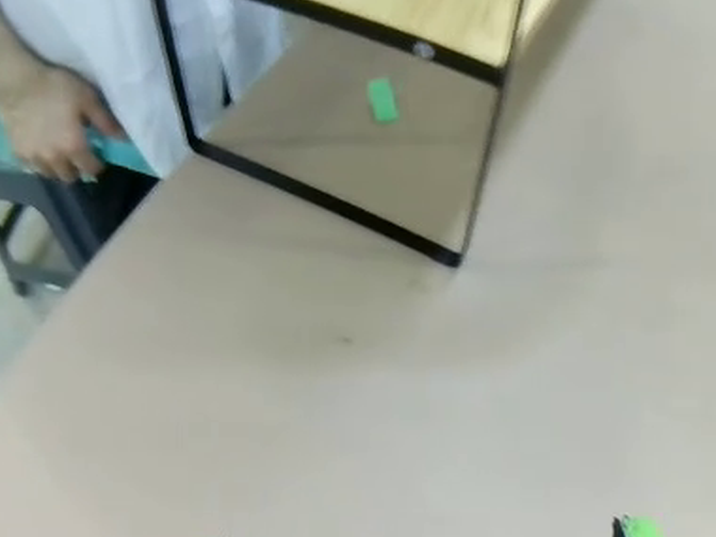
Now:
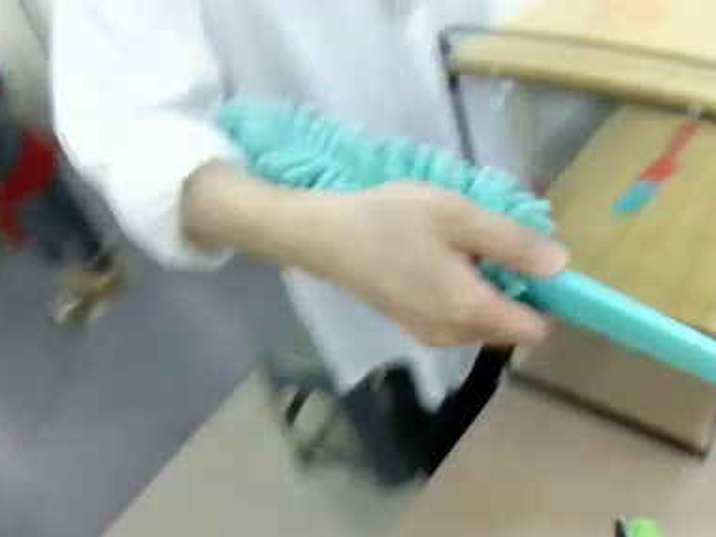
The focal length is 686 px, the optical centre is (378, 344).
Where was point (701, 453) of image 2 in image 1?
[453, 258]
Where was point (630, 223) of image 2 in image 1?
out of view
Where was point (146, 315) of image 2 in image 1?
out of view
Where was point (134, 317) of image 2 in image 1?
out of view
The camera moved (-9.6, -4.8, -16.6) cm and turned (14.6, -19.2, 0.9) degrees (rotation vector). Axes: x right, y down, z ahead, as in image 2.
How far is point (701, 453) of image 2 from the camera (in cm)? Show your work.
Match in image 1: (453, 258)
Lens distortion: too large to triangulate
Depth ~ 54.9 cm
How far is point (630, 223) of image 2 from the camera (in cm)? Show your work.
Match in image 1: out of view, so can't triangulate
Depth ~ 52.8 cm
